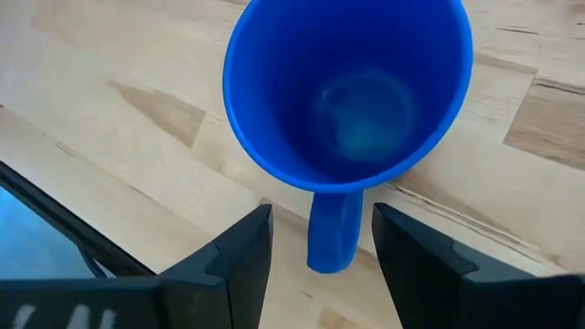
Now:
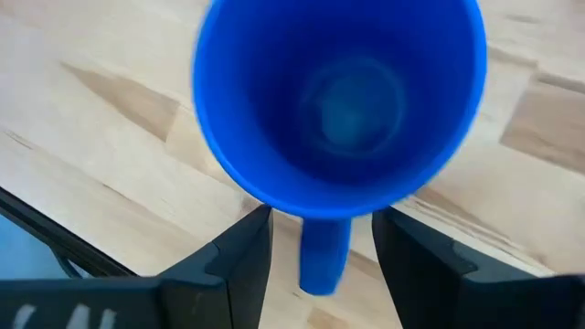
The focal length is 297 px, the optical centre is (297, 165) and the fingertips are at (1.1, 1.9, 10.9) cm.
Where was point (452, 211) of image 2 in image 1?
[461, 210]
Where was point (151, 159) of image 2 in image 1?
[177, 164]
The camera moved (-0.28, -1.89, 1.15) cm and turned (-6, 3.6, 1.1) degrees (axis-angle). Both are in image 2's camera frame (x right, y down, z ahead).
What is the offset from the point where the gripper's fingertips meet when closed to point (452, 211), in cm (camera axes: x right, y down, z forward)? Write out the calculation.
In image 1: (461, 210)
Lens distortion: small
Without the rotation = (461, 210) rotated by (6, -3.6, -1.1) degrees = (437, 175)
Shift in y = 175 − 211 = -36 px
Pixels from centre = 175 − 165 = 10 px
Depth = (focal length × move down − pixels from centre × move ahead) / shift = (297 × (-1.89) − 10 × 1.15) / (-36) = (-561.33 − 11.5) / (-36) = -572.83 / (-36) = 15.9 cm
Right of the camera = (x − centre x) × depth / focal length = (452 − 297) × 15.9 / 297 = 8.3 cm
Down from the camera = (y − centre y) × depth / focal length = (211 − 165) × 15.9 / 297 = 2.5 cm
Offset = (right, down, depth) − fingertips = (8.3, 2.5, 15.9) − (1.1, 1.9, 10.9) = (7.2, 0.6, 5.0) cm
Between the fingers? no
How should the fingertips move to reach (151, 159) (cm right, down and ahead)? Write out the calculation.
In image 1: (177, 164)
Lens distortion: small
Without the rotation = (177, 164) rotated by (6, -3.6, -1.1) degrees = (154, 135)
Shift in y = 135 − 159 = -24 px
Pixels from centre = 135 − 165 = -30 px
Depth = (focal length × move down − pixels from centre × move ahead) / shift = (297 × (-1.89) − (-30) × 1.15) / (-24) = (-561.33 − (-34.5)) / (-24) = -526.83 / (-24) = 22.0 cm
Right of the camera = (x − centre x) × depth / focal length = (151 − 297) × 22.0 / 297 = -10.8 cm
Down from the camera = (y − centre y) × depth / focal length = (159 − 165) × 22.0 / 297 = -0.4 cm
Offset = (right, down, depth) − fingertips = (-10.8, -0.4, 22.0) − (1.1, 1.9, 10.9) = (-11.9, -2.3, 11.1) cm
Between the fingers? no
